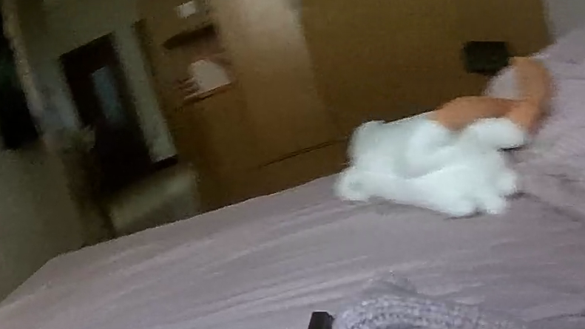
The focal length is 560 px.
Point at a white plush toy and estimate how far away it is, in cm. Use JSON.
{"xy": [442, 163], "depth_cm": 97.4}
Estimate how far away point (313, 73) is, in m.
2.67
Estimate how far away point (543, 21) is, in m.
2.61
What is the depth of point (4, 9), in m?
2.49
